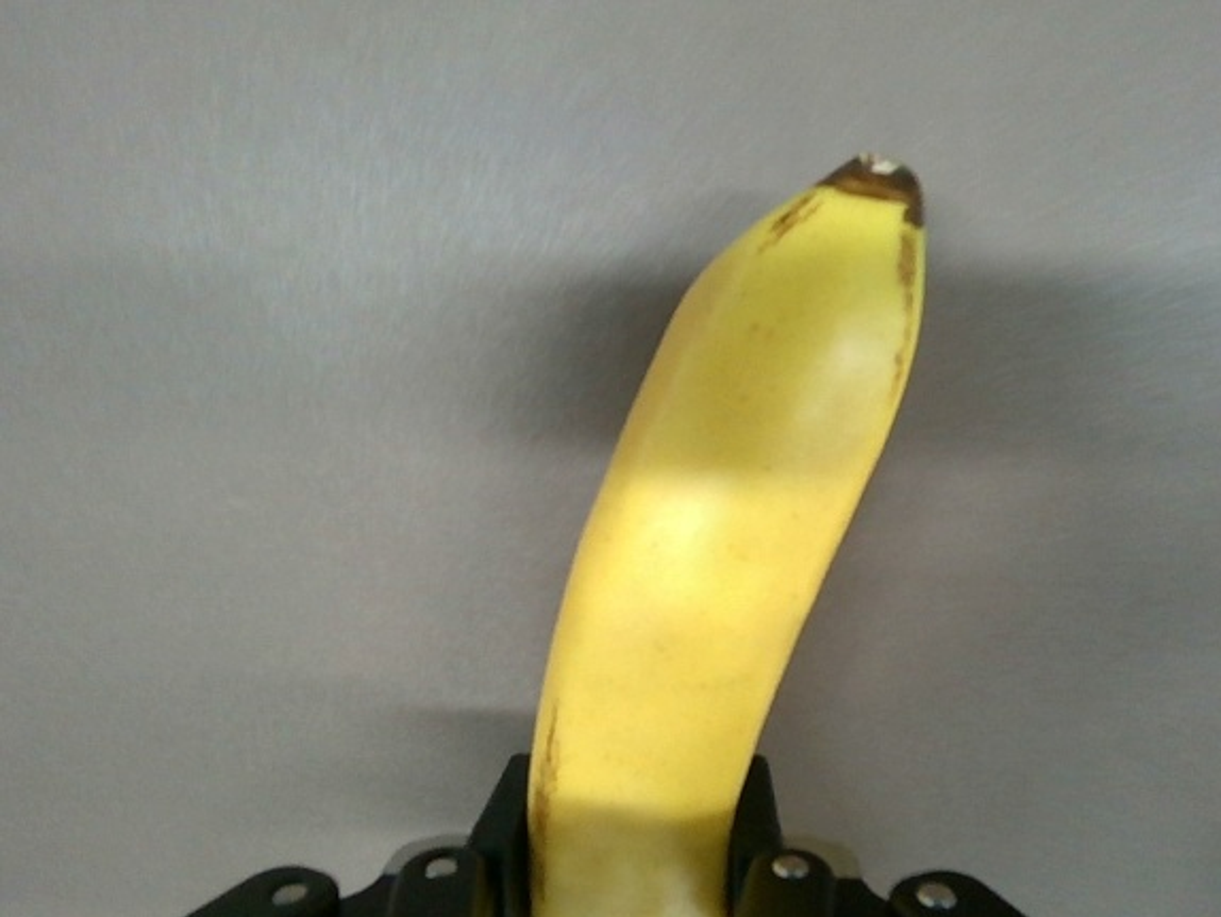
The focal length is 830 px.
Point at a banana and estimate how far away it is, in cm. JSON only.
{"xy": [762, 413], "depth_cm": 11.2}
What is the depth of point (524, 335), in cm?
14.8
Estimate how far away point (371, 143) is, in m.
0.140
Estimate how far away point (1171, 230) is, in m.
0.139
